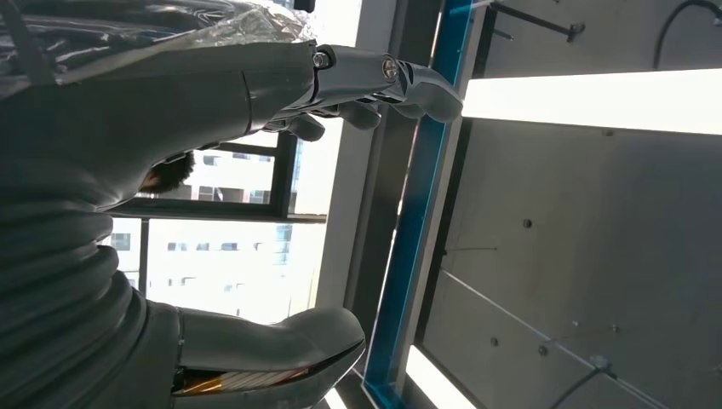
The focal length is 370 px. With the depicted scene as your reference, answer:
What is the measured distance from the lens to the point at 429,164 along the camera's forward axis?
77.15 inches

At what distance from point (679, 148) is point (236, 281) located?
10.368 ft

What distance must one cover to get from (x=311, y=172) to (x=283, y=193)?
11.82 inches

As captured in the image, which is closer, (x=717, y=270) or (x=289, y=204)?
(x=717, y=270)

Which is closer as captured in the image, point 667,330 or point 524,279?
point 667,330

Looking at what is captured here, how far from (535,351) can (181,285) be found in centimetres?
270.1

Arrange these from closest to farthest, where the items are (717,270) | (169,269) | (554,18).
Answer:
1. (717,270)
2. (554,18)
3. (169,269)

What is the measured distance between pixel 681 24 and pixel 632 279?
106.0 centimetres

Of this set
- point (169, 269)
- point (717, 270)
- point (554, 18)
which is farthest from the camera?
point (169, 269)

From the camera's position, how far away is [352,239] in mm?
2622

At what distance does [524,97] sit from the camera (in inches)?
51.98

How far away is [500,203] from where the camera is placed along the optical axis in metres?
2.17

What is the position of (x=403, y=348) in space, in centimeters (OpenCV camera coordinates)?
(24.3, 81.5, 211.9)

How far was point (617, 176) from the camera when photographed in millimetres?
1645

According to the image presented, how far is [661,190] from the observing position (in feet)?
4.93

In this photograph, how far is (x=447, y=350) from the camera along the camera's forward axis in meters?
2.46

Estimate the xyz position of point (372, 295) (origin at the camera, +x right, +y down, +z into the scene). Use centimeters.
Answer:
(8.1, 61.4, 258.0)

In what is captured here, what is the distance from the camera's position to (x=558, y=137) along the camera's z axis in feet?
6.23

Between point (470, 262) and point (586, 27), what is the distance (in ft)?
4.63

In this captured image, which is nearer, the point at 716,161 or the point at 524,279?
the point at 716,161

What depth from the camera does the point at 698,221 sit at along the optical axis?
1.40 meters

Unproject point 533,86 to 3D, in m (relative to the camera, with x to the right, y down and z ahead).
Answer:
(0.608, -0.426, 1.292)

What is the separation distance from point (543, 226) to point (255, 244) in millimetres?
2332
